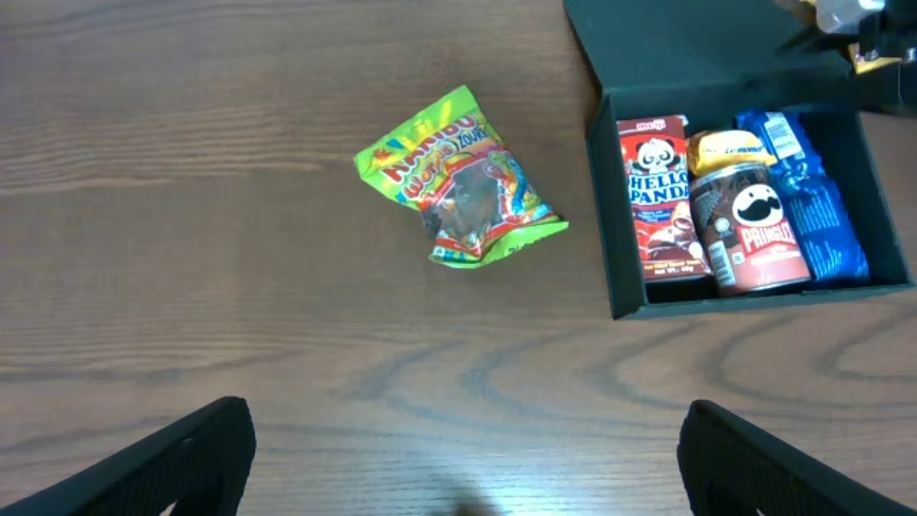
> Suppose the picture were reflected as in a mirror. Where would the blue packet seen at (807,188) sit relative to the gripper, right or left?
left
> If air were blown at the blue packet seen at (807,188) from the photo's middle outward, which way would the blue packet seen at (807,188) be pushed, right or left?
right
